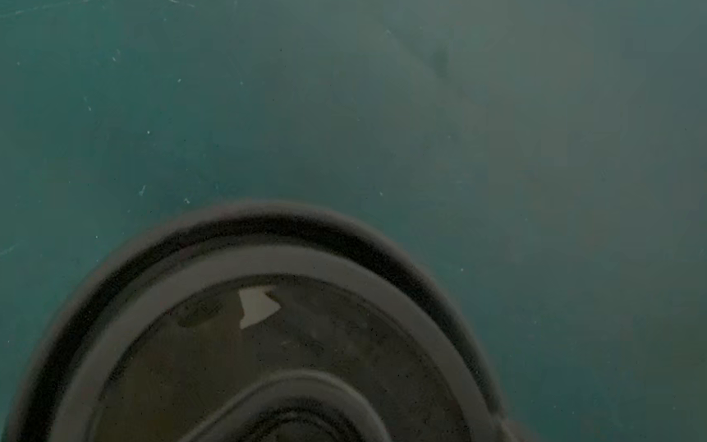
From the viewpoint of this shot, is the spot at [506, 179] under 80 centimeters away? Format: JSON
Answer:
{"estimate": true}
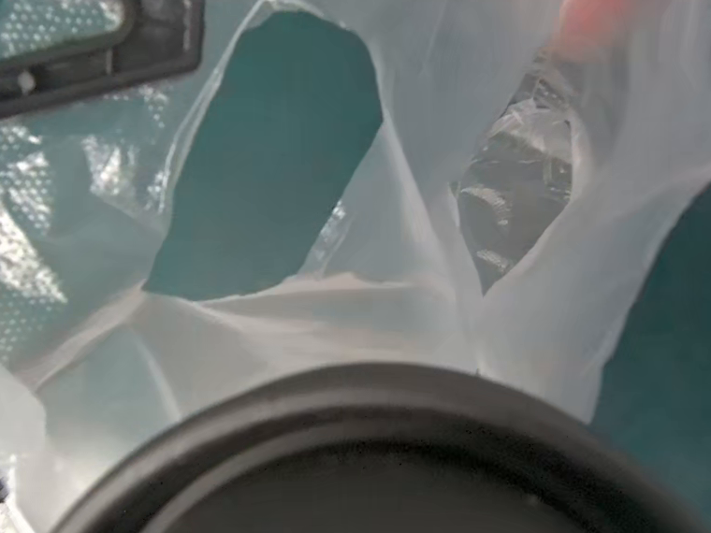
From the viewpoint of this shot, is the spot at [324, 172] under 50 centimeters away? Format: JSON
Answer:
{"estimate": true}
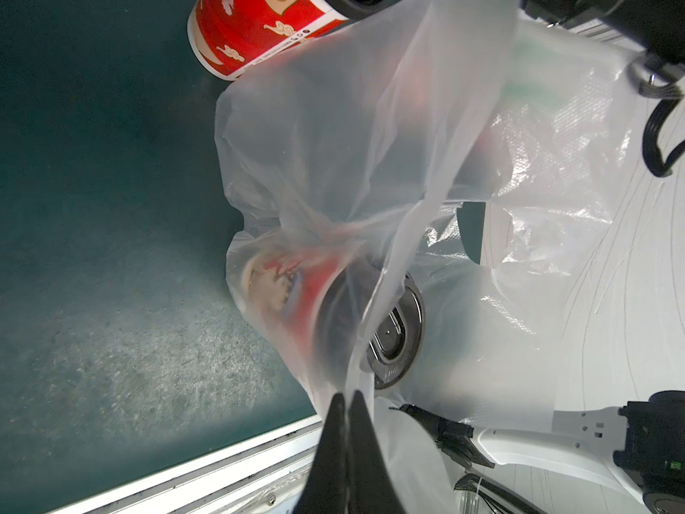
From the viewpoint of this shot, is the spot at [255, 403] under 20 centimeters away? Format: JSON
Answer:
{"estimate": false}
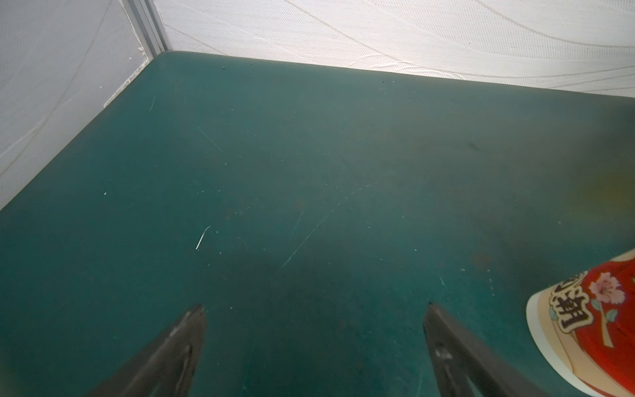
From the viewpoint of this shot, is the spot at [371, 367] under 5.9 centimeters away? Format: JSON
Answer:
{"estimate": false}
